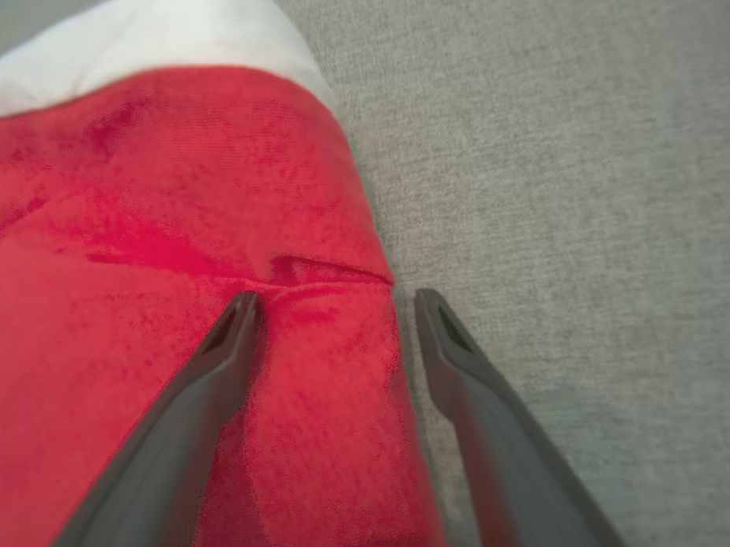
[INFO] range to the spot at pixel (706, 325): 9.8 cm
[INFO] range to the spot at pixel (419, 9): 13.9 cm
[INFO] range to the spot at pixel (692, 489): 9.0 cm
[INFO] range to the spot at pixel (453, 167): 11.9 cm
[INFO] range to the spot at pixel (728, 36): 11.7 cm
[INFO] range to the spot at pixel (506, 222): 11.1 cm
